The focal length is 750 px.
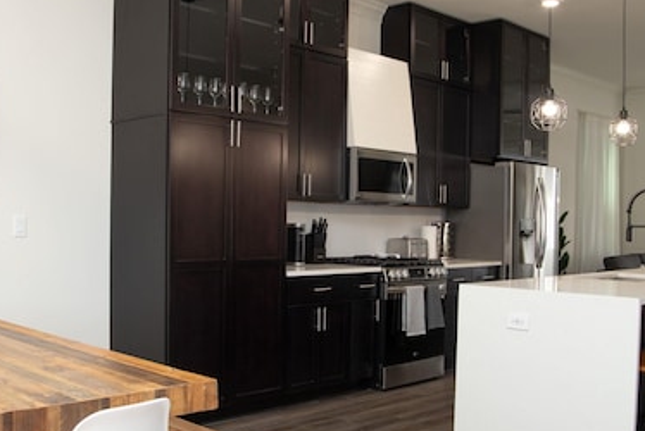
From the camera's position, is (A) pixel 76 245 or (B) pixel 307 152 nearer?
(A) pixel 76 245

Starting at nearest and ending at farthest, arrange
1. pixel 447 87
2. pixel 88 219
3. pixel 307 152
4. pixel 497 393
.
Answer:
pixel 497 393 < pixel 88 219 < pixel 307 152 < pixel 447 87

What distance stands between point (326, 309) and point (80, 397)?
10.8 ft

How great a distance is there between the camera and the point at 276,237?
470 cm

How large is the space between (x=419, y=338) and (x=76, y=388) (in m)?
4.02

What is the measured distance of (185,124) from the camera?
4.17 m

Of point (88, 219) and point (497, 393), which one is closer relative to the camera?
point (497, 393)

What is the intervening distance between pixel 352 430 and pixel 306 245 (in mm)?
1614

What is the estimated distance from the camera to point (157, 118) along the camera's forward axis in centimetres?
415

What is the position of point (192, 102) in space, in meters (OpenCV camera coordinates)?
(-0.74, -0.64, 4.23)

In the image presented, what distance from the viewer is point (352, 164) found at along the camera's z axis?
544cm

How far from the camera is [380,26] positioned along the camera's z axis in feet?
20.7

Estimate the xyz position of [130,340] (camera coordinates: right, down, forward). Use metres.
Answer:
(-1.13, 0.74, 4.33)

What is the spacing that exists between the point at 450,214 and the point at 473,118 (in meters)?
0.89

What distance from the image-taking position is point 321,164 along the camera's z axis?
17.4 ft

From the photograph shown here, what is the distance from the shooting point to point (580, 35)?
7185 millimetres

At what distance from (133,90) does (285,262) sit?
1.41 m

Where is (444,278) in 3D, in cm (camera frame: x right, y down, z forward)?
(94, 49, 581)

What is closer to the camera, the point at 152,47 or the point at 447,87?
the point at 152,47

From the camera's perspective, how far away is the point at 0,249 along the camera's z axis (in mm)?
3966

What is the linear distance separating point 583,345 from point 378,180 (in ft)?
8.35

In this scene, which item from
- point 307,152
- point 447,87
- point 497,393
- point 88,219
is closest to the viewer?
point 497,393

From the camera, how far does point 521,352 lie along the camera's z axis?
357 cm
